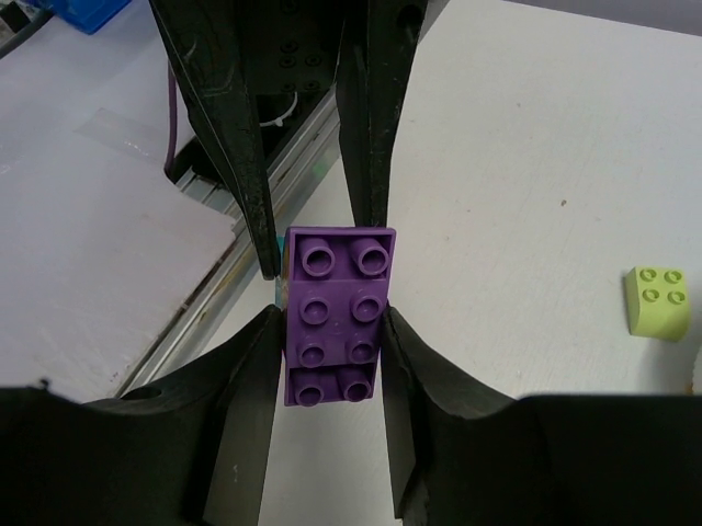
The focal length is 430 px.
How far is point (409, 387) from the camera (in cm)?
8.1
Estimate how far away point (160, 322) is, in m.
0.36
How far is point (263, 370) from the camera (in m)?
0.11
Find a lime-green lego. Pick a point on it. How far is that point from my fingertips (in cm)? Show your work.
Where the fingertips would meet: pixel (333, 317), depth ≈ 14.9 cm
Lime-green lego: pixel (656, 290), depth ≈ 29.8 cm
Forward = object depth - fingertip depth = 29.8 - 14.9 = 14.9 cm
Right of the fingertips ≈ 22.0 cm
Down from the fingertips ≈ -0.2 cm
Distance = sqrt(forward^2 + right^2 + down^2) = sqrt(14.9^2 + 22.0^2 + (-0.2)^2) = 26.6 cm
